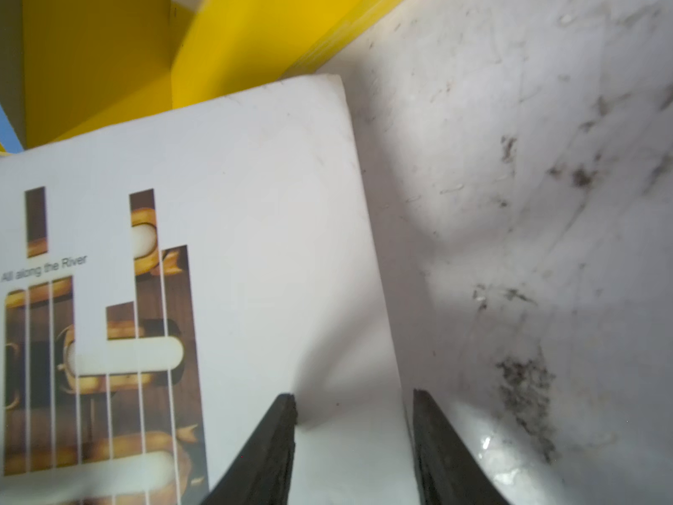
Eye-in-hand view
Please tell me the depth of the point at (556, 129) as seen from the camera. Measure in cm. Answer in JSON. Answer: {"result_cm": 7.6}
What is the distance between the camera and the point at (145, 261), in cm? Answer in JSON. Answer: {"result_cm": 11.1}
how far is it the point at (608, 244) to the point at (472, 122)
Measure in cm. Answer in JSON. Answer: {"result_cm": 5.2}
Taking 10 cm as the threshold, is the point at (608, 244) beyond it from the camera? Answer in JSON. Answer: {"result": false}
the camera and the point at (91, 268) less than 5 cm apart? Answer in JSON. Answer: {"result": false}
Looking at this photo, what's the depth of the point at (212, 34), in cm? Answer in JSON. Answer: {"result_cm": 24.7}
